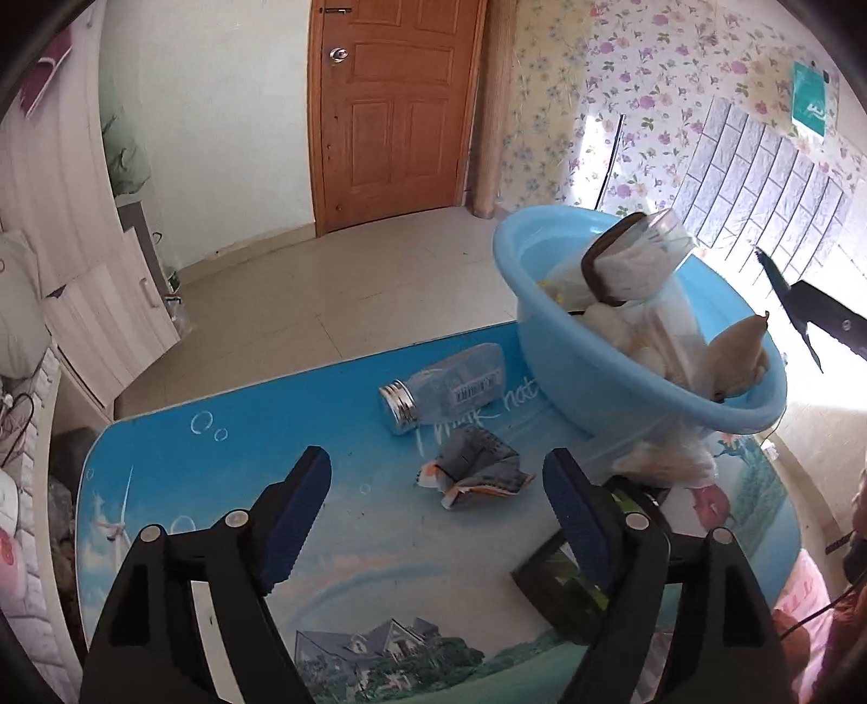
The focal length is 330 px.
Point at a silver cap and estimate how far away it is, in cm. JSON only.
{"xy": [399, 404], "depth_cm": 18.8}
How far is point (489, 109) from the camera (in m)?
1.326
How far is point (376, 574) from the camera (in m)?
0.143
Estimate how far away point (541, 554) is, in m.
0.135
